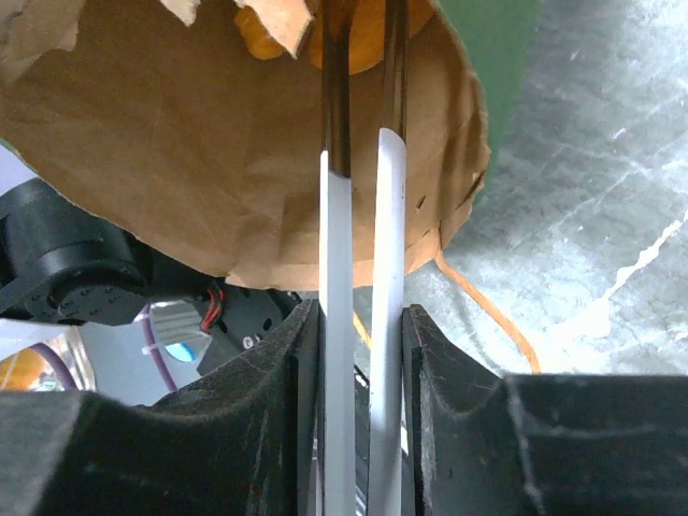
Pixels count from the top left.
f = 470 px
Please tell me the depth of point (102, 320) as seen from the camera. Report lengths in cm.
31.4 cm
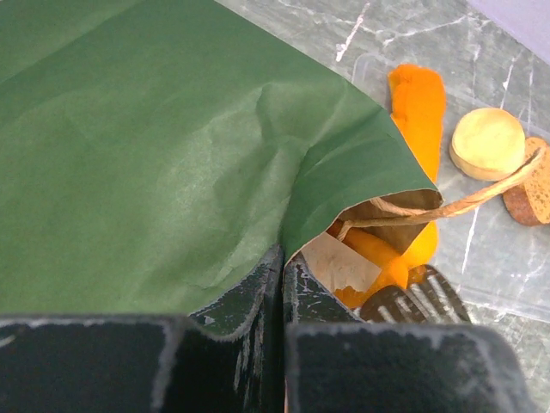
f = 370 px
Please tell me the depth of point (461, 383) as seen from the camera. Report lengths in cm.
3.0 cm
